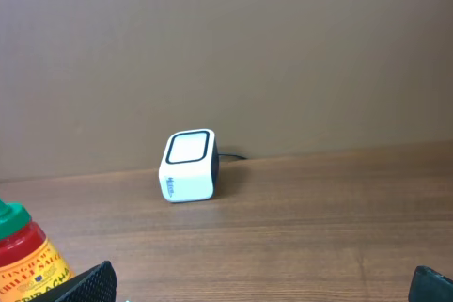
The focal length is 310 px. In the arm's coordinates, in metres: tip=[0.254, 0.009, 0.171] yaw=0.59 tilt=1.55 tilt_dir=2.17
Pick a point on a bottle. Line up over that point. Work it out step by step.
Bottle: at (24, 267)
Spot straight below the gripper: below the picture
Offset right in the picture: about -0.196 m
Offset up in the picture: about 0.104 m
Picture right, in the arm's axes = (cos(yaw), sin(yaw)) = (cos(0.59), sin(0.59)) = (0.831, 0.556)
Picture up, in the arm's axes = (-sin(yaw), cos(yaw)) = (-0.556, 0.831)
Move = offset right * picture right + offset up * picture up = -0.196 * (0.831, 0.556) + 0.104 * (-0.556, 0.831) = (-0.221, -0.023) m
Goal = tip + move = (0.254, 0.009) + (-0.221, -0.023) = (0.033, -0.014) m
Length of the move = sqrt((-0.221)^2 + (-0.023)^2) = 0.222 m
Lined up to begin with (within 0.02 m)? 0.222 >= 0.02, so no
